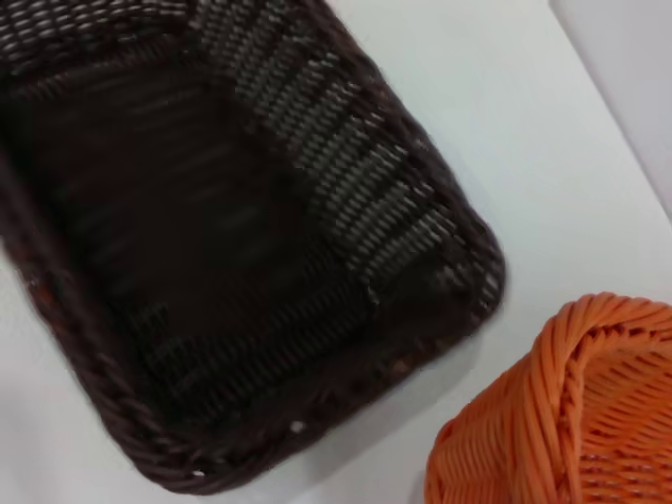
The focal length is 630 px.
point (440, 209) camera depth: 34.2 cm
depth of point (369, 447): 34.5 cm
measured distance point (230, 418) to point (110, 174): 15.3 cm
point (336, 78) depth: 36.7 cm
